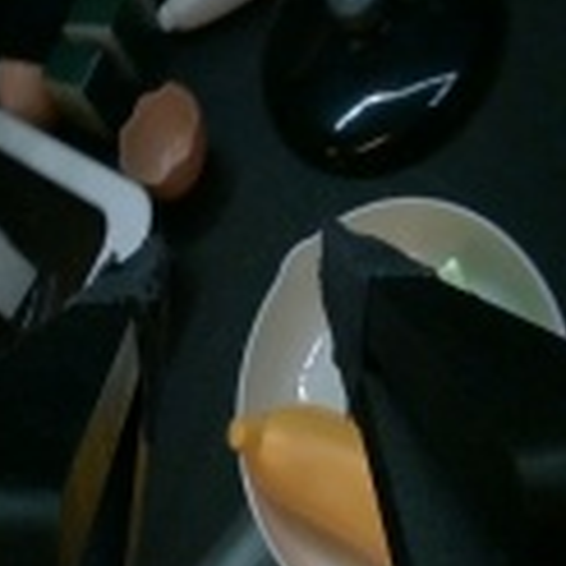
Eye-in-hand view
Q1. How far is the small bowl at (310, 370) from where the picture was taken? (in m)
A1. Depth: 0.299 metres.

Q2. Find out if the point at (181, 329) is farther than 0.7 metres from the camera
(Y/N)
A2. N

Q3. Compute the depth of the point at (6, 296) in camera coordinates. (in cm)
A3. It's about 33.2 centimetres away.

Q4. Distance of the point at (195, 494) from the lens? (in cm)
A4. 31.4 centimetres, roughly.

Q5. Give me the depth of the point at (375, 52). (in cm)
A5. That's 33.8 centimetres.

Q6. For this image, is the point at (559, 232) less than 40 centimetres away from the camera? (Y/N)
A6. Y

